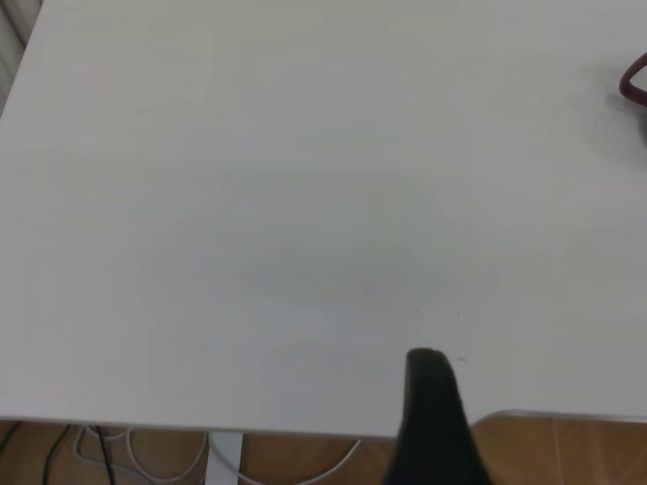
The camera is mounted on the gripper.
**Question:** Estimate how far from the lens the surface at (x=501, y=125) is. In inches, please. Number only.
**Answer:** 22.4

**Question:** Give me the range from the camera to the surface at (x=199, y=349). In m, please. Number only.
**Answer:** 0.478

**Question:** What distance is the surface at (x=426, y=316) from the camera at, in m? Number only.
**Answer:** 0.489

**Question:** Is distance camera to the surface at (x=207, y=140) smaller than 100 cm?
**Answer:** yes

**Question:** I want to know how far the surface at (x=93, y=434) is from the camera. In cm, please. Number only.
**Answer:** 130.7

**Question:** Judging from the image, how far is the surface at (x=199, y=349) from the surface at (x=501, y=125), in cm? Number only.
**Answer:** 33.3

